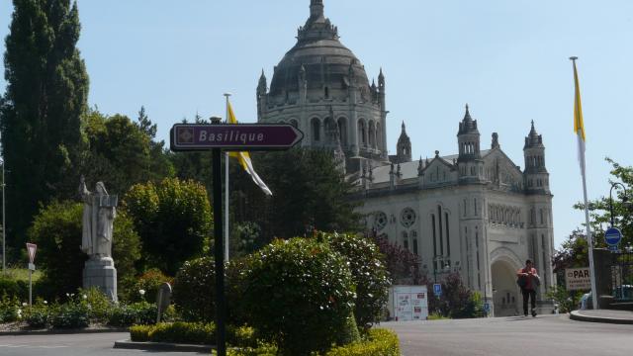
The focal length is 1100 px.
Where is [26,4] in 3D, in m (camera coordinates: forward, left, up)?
(57.47, 15.17, 9.07)

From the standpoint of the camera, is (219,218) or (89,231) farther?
(89,231)

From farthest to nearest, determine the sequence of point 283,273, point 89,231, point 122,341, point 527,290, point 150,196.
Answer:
1. point 150,196
2. point 89,231
3. point 527,290
4. point 122,341
5. point 283,273

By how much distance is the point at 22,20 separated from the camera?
189ft

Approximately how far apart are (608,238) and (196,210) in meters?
26.9

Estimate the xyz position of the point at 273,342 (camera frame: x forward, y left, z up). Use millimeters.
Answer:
(15398, 602, -2306)

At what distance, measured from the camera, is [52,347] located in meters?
22.7

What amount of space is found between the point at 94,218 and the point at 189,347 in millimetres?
15819

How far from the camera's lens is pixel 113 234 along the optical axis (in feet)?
138

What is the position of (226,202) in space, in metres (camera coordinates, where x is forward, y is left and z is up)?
(39.16, 3.19, -0.86)

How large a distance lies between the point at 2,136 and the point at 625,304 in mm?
38391

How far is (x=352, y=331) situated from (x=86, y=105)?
4627 cm

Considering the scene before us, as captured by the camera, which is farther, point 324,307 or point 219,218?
point 324,307

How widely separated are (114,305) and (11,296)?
27.8 ft

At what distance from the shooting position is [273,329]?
15.0 meters

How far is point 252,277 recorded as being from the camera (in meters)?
15.1

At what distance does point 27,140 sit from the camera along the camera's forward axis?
56.8 metres

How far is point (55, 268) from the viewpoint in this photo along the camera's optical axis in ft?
138

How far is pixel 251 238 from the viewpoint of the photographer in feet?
251

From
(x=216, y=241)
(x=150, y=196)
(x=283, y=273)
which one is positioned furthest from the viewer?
(x=150, y=196)

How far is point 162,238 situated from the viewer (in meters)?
52.8

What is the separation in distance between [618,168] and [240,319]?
34.4m

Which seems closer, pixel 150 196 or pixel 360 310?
pixel 360 310
